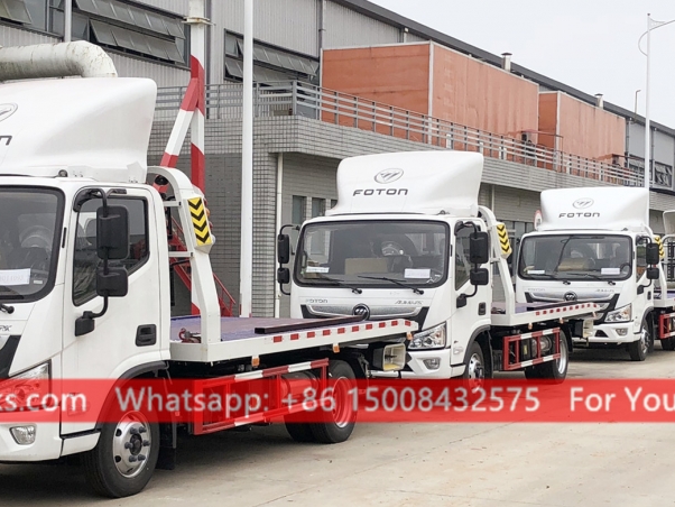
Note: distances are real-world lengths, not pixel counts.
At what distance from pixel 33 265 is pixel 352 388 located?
4.64m

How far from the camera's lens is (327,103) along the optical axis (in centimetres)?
2661

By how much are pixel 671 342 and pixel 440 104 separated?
11.1m

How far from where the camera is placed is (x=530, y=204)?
3674 cm

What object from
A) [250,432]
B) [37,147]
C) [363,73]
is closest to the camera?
[37,147]

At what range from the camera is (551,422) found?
13146 mm

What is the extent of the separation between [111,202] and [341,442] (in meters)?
4.20

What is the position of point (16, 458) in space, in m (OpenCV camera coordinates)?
(-2.19, 1.39, 7.86)

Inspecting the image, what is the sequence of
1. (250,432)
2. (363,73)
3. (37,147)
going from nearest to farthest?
(37,147), (250,432), (363,73)

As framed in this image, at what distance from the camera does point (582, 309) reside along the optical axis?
57.7 feet

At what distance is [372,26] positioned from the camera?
38270mm

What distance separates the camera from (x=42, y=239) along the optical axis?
8.01 metres

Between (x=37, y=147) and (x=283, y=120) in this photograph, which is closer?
(x=37, y=147)

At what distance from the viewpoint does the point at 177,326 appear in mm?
10272

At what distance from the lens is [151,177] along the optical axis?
9.72 meters

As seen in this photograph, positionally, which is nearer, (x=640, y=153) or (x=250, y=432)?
(x=250, y=432)

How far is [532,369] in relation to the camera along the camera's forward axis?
17.1 metres

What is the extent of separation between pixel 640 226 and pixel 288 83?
529 inches

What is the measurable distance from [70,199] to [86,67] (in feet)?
36.8

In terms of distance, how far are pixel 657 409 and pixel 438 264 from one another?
11.7 ft

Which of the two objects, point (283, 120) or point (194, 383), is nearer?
point (194, 383)

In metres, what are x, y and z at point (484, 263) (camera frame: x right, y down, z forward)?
(1.73, 0.11, 13.73)

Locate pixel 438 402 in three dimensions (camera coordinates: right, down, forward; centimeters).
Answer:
(128, 187, 1470)
